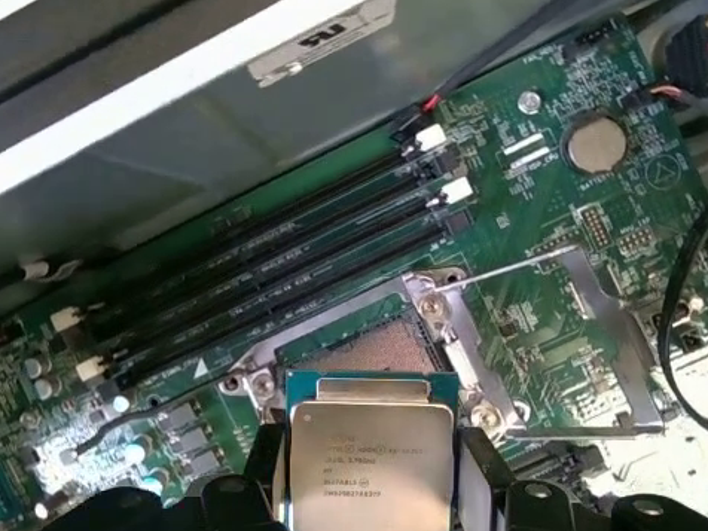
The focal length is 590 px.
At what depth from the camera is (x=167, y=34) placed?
2.77 inches

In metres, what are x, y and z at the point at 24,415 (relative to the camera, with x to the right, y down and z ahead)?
(-0.135, 0.062, 0.231)

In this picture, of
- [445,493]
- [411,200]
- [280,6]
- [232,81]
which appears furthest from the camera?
[411,200]

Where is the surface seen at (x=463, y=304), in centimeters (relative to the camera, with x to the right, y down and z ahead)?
(3.9, 1.4, 21.0)

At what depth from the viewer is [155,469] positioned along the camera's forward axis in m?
0.231

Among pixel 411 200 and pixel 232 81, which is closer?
pixel 232 81

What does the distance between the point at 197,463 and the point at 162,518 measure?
13.2cm

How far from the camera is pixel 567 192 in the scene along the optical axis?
222mm

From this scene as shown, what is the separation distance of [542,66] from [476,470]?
15.7 centimetres

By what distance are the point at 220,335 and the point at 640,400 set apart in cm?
14.6

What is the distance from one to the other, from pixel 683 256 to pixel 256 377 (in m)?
0.154

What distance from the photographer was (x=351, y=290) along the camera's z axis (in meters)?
0.225

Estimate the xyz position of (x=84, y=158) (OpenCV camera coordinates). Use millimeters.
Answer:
(-54, -22, 115)

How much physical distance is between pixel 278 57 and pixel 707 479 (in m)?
0.224

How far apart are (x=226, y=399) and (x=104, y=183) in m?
0.116

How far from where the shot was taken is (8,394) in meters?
0.233

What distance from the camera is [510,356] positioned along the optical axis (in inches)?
8.88

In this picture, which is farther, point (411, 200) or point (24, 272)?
point (411, 200)

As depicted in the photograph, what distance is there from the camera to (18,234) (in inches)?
5.95

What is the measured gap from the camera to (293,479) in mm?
139

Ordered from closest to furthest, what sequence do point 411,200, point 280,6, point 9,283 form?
point 280,6, point 9,283, point 411,200

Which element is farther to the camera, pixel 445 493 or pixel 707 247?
pixel 707 247

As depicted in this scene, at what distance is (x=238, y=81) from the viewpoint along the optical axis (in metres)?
0.113
